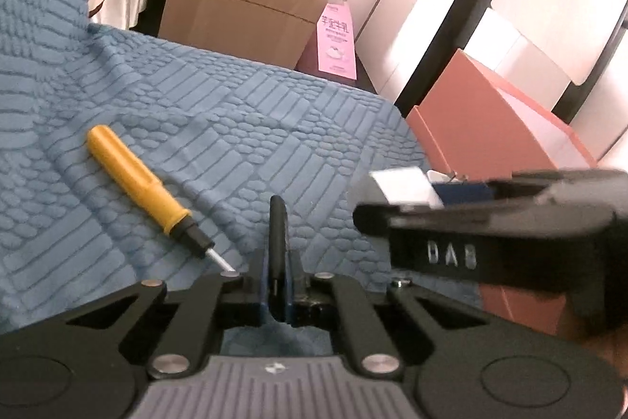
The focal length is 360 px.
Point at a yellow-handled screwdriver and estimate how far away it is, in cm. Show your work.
Pixel: (107, 148)
Endpoints: (148, 213), (169, 193)
Apparent span = sqrt((169 - 148)^2 + (213 - 193)^2) = 29 px
Real span: about 1.9 cm
Distance = focal length * real span / apparent span = 360 * 1.9 / 29 = 23.6 cm
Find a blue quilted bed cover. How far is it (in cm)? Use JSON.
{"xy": [14, 229], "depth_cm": 17.5}
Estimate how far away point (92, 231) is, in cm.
20.0
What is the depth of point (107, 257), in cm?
19.3
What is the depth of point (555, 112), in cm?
52.4
